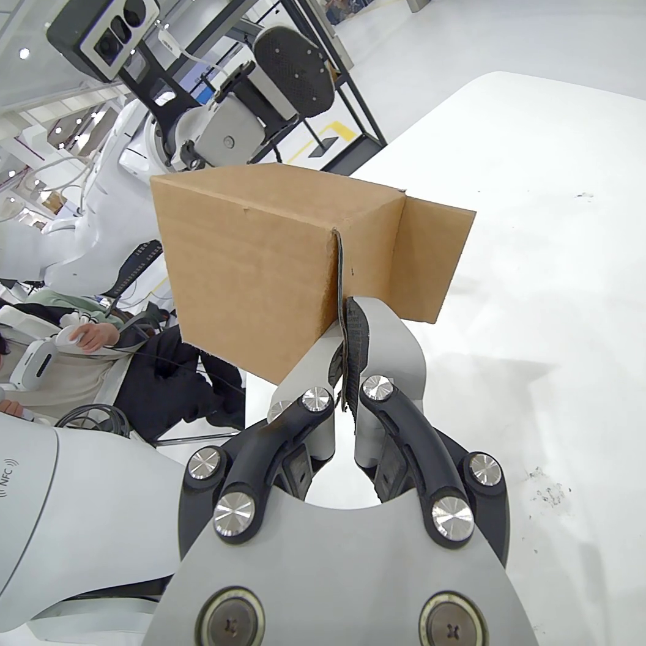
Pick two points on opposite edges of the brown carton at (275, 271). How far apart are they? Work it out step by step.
Real size ≈ 15.4 cm
Opposite edges: (164, 246), (440, 310)
Size in the image = sqrt((440 - 164)^2 + (310 - 246)^2) = 283 px
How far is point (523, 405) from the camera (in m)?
0.214
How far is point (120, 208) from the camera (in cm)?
33.2
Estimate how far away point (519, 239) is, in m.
0.293
